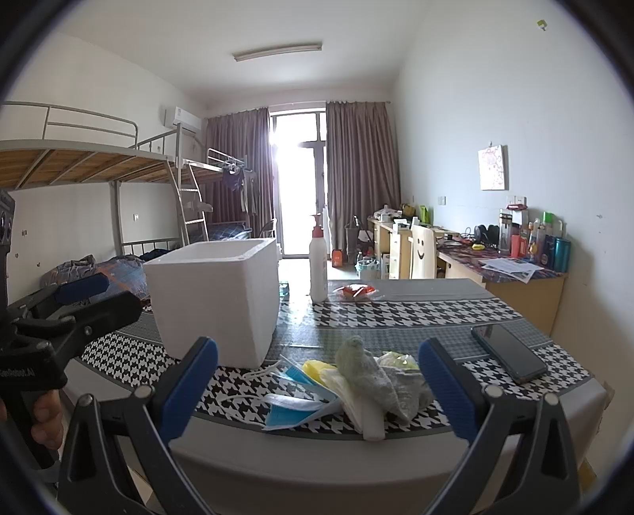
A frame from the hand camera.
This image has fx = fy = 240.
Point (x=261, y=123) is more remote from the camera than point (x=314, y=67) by 0.87 m.
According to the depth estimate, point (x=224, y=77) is 2.64 m from the camera.
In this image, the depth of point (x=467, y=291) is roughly 0.57 m.
